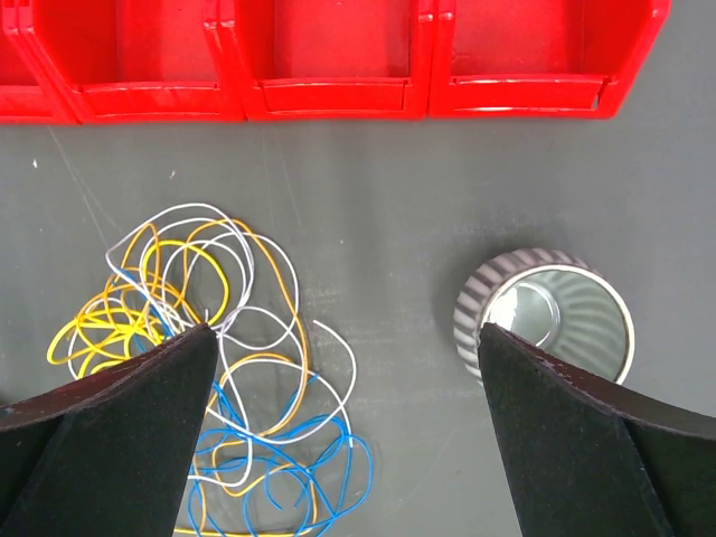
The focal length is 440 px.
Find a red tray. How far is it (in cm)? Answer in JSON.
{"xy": [565, 58], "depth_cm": 30.5}
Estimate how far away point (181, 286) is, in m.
0.34
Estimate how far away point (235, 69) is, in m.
0.27
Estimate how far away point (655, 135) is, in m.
0.31
